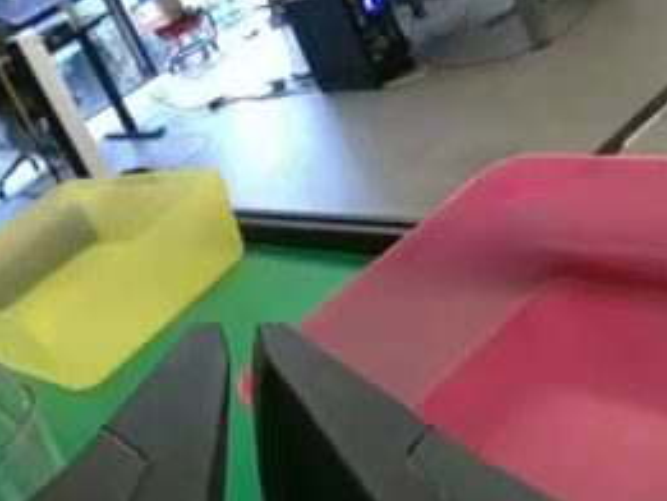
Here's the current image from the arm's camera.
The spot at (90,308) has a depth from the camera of 0.520 metres.
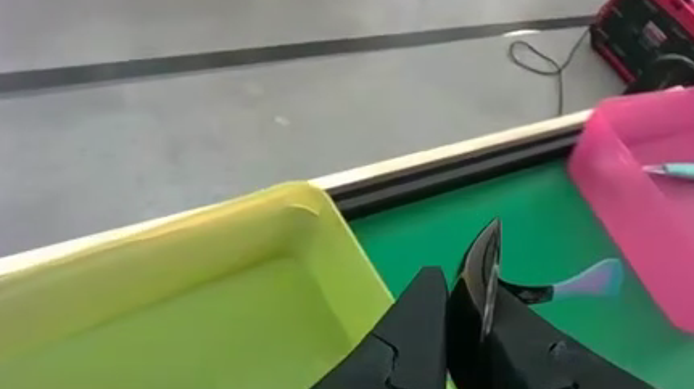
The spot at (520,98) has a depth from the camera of 1.801 metres.
